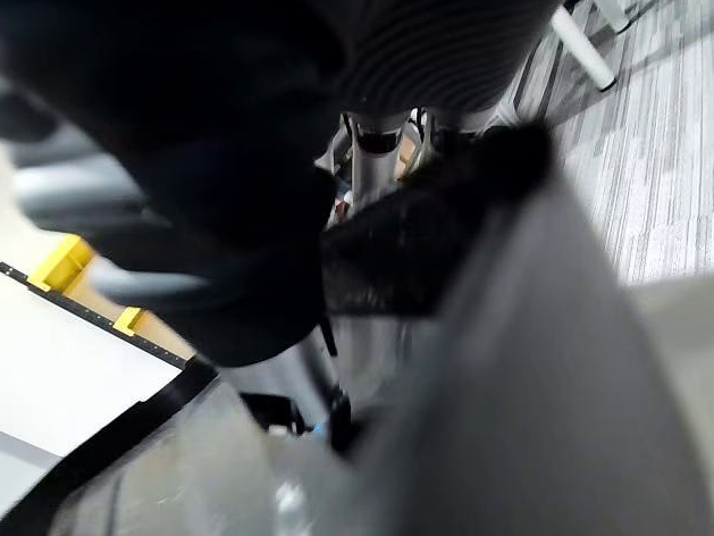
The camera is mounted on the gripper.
(1) What's the length of the vector from the surface at 404,217 to the surface at 629,345?
(A) 1.4 inches
(B) 0.6 inches
(C) 6.3 inches
(D) 2.9 inches
Solution: D
(2) How far back from the lens is the surface at 431,241?
(A) 4.5 inches
(B) 3.0 inches
(C) 6.6 inches
Solution: A
(3) Find the real distance, not the image one, between the surface at 431,241 and the surface at 680,214.
(A) 113.0 inches
(B) 36.0 inches
(C) 52.7 inches
(D) 77.2 inches
Solution: B
(4) how far away is the surface at 629,345 from the camera in this shot
(A) 3.7 inches
(B) 2.4 inches
Solution: A
(5) depth from camera for the surface at 680,214
(A) 29.0 inches
(B) 43.1 inches
Solution: A
(6) depth of the surface at 404,217
(A) 2.2 inches
(B) 4.7 inches
Solution: B
(7) Depth ordering question: the surface at 677,319 in front of the surface at 631,85 relative to the camera?
(A) No
(B) Yes
Solution: B
(8) Between the surface at 677,319 and the surface at 631,85, how far is it?
(A) 84.4 inches
(B) 53.0 inches
(C) 33.3 inches
Solution: B
